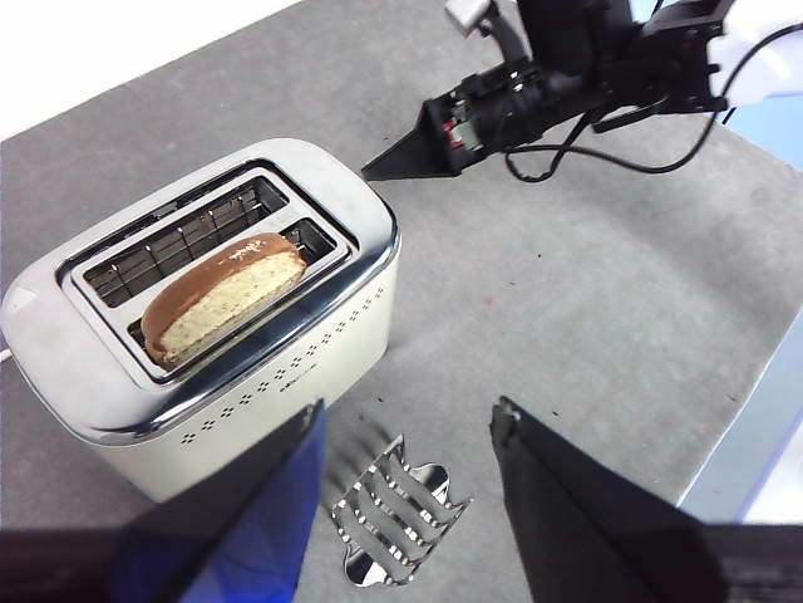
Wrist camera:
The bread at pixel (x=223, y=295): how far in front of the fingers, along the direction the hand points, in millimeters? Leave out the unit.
194
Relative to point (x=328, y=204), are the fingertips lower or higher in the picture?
lower
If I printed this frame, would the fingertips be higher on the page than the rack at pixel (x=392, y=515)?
yes
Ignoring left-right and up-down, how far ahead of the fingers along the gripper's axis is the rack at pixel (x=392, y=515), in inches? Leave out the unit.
10.7
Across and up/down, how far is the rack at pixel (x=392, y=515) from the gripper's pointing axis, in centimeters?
left by 1.6 / down by 26.5
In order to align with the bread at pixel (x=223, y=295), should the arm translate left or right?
left
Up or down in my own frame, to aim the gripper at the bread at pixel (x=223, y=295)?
down
